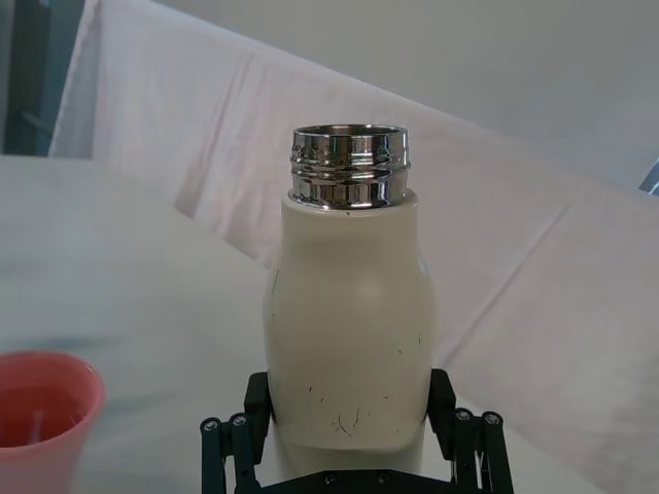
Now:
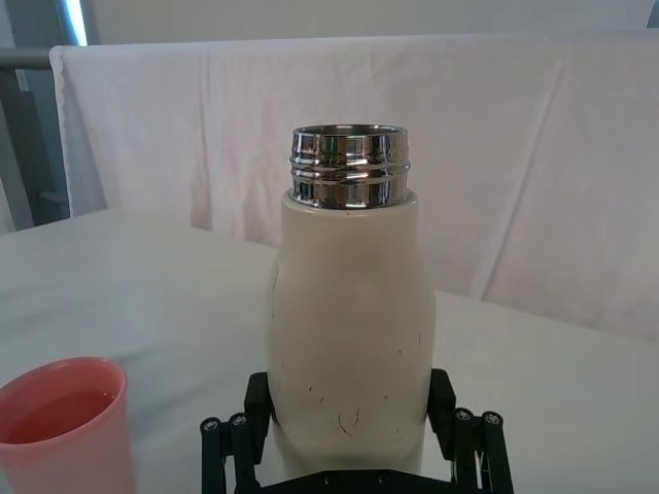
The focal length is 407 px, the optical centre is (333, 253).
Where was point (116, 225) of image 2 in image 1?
[100, 181]
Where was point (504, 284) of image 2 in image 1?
[456, 366]
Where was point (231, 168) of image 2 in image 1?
[235, 166]
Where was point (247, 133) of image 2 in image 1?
[264, 141]
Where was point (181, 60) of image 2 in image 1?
[223, 47]
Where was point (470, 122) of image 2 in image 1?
[475, 213]
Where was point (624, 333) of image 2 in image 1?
[545, 444]
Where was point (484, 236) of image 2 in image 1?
[453, 317]
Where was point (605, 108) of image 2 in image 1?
[594, 246]
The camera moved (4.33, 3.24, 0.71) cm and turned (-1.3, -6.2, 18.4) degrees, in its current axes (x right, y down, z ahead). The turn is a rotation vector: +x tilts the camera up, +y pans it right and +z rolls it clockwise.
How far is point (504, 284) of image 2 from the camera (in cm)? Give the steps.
Same point in image 1: (456, 366)
Lens distortion: small
Corrected for the turn = (456, 366) rotated by (1.3, 6.2, -18.4) degrees = (534, 308)
Shift in x = 534 - 504 = 30 px
Pixels from centre = 534 - 333 = 201 px
Depth = (focal length · move right - pixels from centre · move ahead) / shift = (407 · 4.33 - 201 · 0.71) / 30 = (1762.31 - 142.71) / 30 = 1619.6 / 30 = 54.0 cm
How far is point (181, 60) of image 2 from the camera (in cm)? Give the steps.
Same point in image 1: (223, 47)
Lens distortion: small
Corrected for the turn = (223, 47) rotated by (1.3, 6.2, -18.4) degrees = (208, 80)
Shift in x = 208 - 181 = 27 px
Pixels from centre = 208 - 333 = -125 px
Depth = (focal length · move right - pixels from centre · move ahead) / shift = (407 · 4.33 - (-125) · 0.71) / 27 = (1762.31 - (-88.75)) / 27 = 1851.06 / 27 = 68.6 cm
